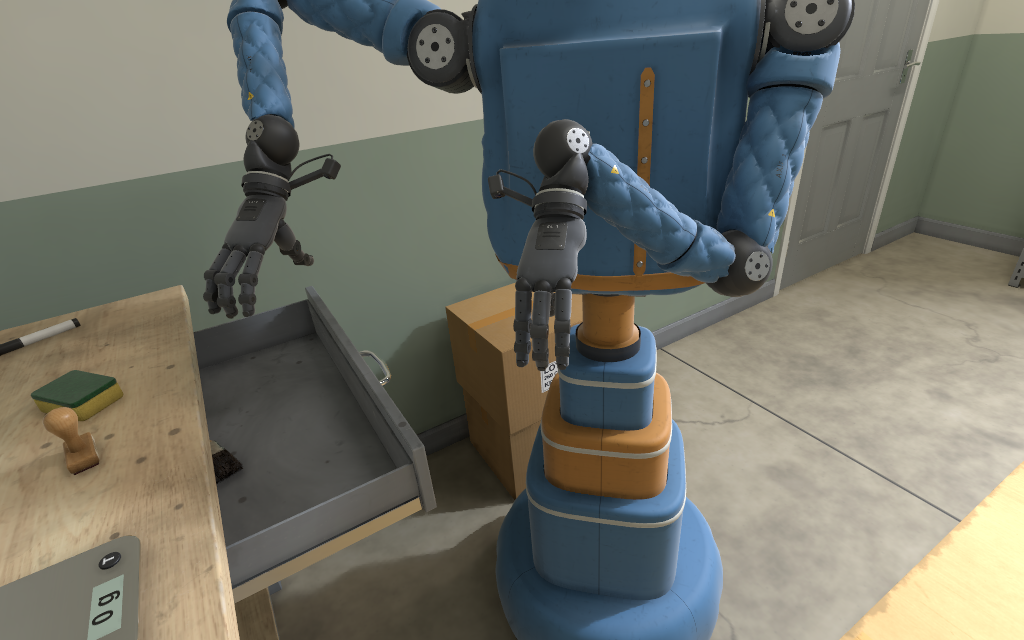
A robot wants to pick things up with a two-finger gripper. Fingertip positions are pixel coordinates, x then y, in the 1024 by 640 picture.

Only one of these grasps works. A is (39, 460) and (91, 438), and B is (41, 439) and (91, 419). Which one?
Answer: B

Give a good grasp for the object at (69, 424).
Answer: [[41, 441], [92, 420]]

